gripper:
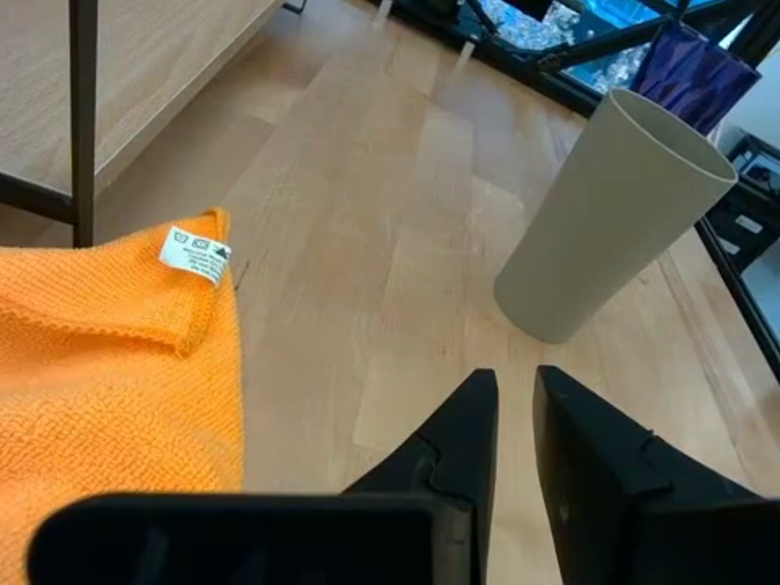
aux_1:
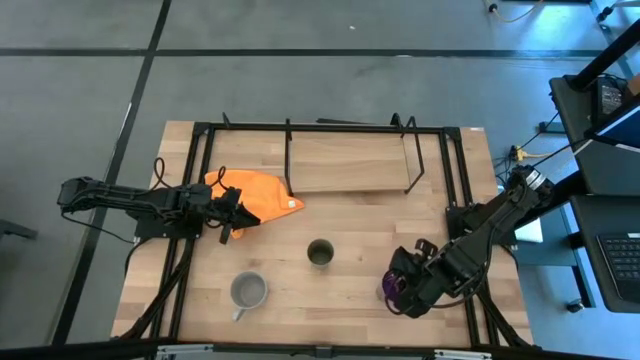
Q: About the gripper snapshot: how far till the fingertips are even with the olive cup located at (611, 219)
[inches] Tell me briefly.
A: 6.3 in in the pointing direction.
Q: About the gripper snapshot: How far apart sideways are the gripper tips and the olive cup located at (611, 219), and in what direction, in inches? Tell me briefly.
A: 2.5 in to the right, more or less.
